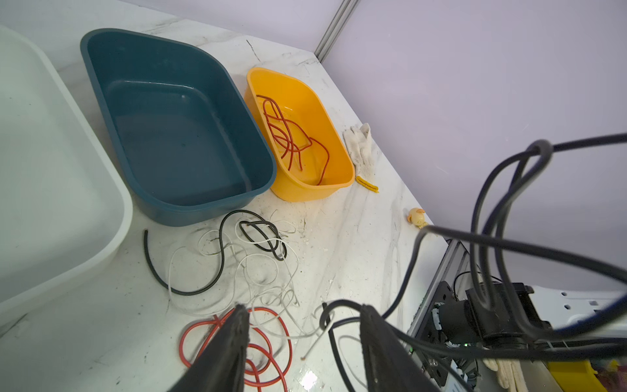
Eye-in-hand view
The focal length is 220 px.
**Question:** What's the as-the-crow-flies distance from the spot at (82,156) to the spot at (323,368) (centimetres)? Tell me briefly.
**Answer:** About 34.1 centimetres, straight-line.

**Question:** Work out how far the spot at (73,34) is from the camera's viewpoint. Measure in centimetres. Answer in a sentence.
**Answer:** It's about 30.6 centimetres away.

**Question:** What's the camera's distance to the spot at (408,336) (centimetres)? Tell me briefly.
**Answer:** Roughly 35.5 centimetres.

**Question:** Tell me the distance between the spot at (82,21) and the spot at (245,339). Measure in centimetres. Tell me briefly.
**Answer:** roughly 48.0 centimetres

**Question:** Is the spot at (323,368) farther from the camera than the spot at (82,156), or is it the other way around? Answer in a sentence.
**Answer:** The spot at (323,368) is more distant.

**Question:** Where along the depth axis is the spot at (82,21), counting from the camera (centimetres)? Tell me briefly.
**Answer:** Maybe 32.2 centimetres.

**Question:** Give the depth of the spot at (245,339) relative to the camera. Measure in centimetres. Tell me briefly.
**Answer:** Looks like 9.1 centimetres.

**Question:** So how far away from us is the spot at (235,351) in this picture (centimetres)? Answer in a sentence.
**Answer:** Its depth is about 8.0 centimetres.

